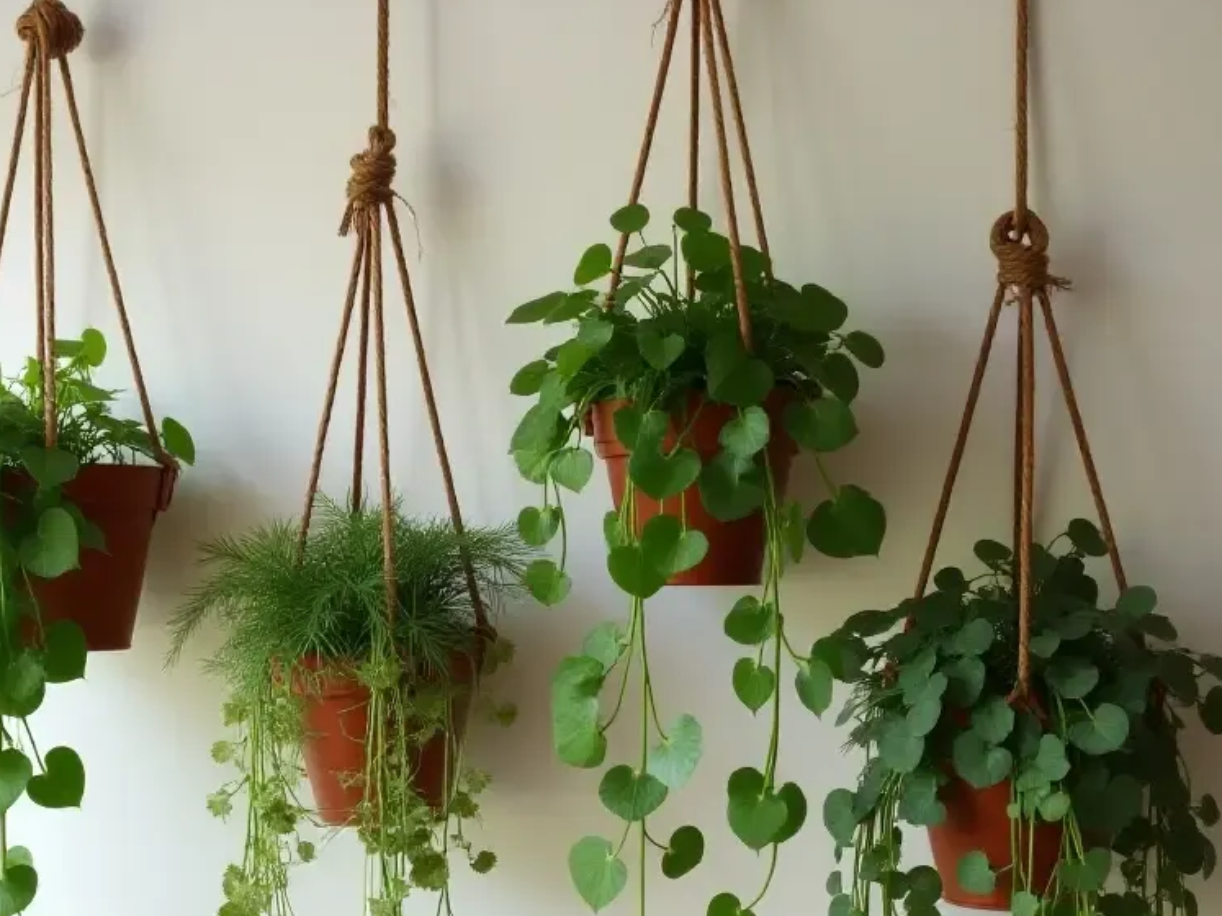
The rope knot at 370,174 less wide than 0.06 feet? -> No.
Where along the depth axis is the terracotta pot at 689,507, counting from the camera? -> ~6 feet.
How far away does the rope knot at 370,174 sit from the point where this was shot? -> ~6 feet.
